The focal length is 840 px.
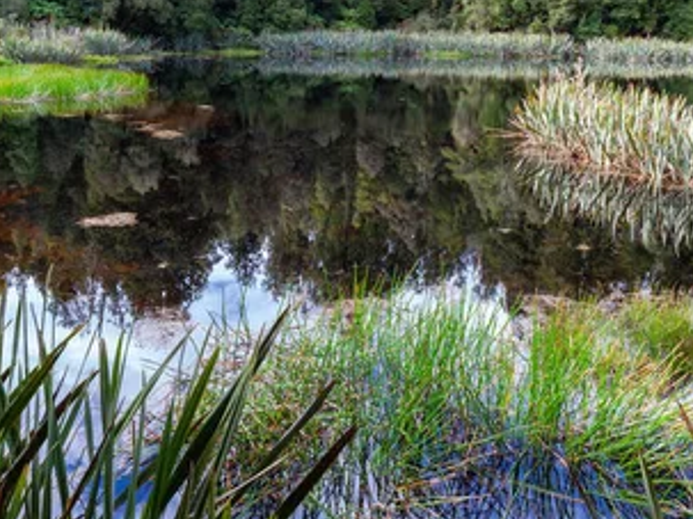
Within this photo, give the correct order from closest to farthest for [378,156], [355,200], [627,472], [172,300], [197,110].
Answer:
[627,472] < [172,300] < [355,200] < [378,156] < [197,110]

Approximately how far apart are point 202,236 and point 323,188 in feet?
8.30

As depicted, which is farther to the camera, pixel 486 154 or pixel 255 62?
pixel 255 62

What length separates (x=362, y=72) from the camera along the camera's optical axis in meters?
26.8

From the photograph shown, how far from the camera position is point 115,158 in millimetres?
9614

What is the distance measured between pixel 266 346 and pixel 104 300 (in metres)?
3.76

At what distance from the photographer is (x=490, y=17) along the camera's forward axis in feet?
127

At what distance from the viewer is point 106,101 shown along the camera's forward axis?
1546 centimetres

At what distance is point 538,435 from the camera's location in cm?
305

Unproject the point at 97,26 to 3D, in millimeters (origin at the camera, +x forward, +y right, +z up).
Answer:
(29960, -9222, 8663)

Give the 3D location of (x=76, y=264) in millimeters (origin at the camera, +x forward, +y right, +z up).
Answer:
(5430, -1793, -36)

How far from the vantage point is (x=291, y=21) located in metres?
37.3

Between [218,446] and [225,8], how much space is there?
3930 cm

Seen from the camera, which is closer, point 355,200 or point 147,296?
point 147,296

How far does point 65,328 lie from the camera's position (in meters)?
4.21

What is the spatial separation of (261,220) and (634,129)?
4.52 meters

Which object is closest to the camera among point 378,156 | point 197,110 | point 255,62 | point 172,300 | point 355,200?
point 172,300

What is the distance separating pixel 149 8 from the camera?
31.3 meters

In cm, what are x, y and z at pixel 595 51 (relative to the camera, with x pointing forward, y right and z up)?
(3355, 939, 799)

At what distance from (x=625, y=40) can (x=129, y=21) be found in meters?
19.6

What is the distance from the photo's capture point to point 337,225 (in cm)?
730

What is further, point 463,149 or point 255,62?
point 255,62

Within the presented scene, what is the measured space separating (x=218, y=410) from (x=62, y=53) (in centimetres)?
1997
